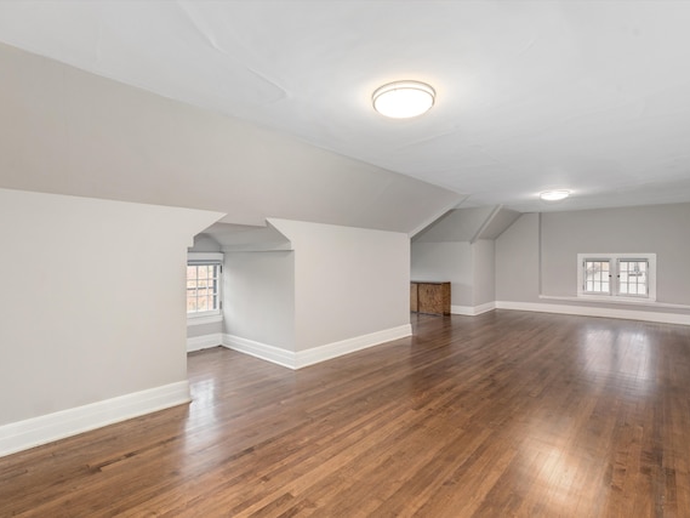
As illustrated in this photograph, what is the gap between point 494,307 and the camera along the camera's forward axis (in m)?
9.16

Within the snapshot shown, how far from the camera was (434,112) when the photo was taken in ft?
8.63

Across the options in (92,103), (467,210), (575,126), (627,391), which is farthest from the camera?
(467,210)

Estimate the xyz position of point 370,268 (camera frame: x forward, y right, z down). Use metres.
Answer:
(5.52, 0.39, 0.15)

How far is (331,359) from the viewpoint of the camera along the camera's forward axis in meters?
4.83

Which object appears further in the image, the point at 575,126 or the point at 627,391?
the point at 627,391

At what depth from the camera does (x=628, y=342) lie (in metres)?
5.60

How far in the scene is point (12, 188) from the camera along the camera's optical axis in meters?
2.63

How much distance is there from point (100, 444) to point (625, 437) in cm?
387

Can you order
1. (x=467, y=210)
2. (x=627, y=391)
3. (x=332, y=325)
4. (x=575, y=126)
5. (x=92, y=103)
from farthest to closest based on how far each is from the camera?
(x=467, y=210), (x=332, y=325), (x=627, y=391), (x=575, y=126), (x=92, y=103)

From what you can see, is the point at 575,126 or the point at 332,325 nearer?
the point at 575,126

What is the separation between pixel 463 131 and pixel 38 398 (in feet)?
12.5

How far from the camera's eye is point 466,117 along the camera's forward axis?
8.91 feet

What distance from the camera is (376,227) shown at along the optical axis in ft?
18.1

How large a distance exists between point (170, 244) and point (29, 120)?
139 cm

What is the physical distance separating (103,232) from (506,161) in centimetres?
388

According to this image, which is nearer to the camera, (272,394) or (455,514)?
(455,514)

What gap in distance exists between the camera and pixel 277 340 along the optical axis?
4.75m

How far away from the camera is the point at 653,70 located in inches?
80.2

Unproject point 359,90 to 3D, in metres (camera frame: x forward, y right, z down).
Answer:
(2.30, 0.09, -1.05)

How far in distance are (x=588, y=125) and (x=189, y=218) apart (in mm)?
3528

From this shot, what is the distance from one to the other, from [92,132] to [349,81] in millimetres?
1749

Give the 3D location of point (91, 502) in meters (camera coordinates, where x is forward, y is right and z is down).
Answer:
(2.07, -1.39, 1.34)
